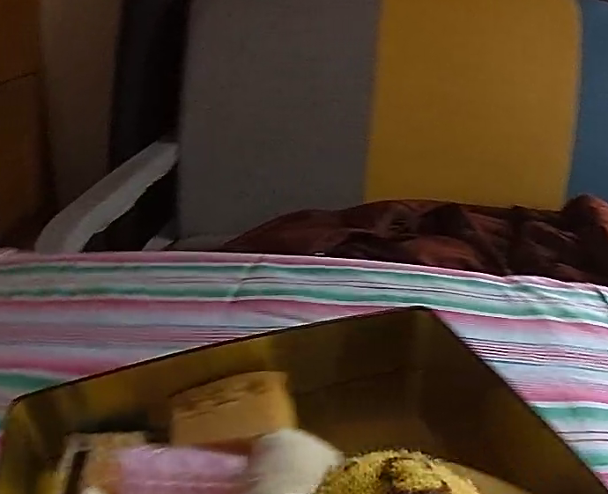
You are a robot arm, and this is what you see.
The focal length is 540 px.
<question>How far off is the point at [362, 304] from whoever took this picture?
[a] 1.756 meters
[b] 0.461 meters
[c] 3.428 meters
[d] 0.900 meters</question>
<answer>b</answer>
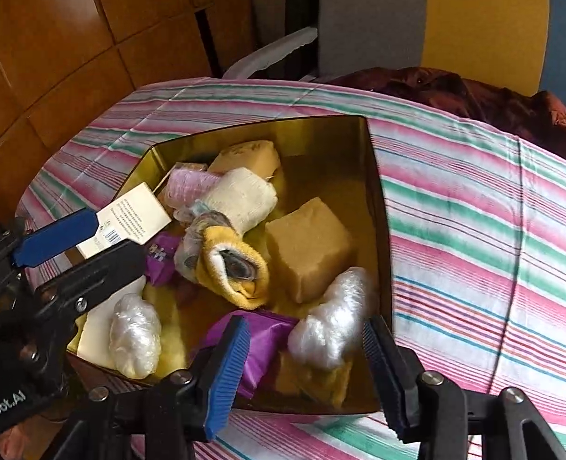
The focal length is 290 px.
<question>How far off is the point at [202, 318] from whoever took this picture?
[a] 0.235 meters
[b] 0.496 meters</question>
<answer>a</answer>
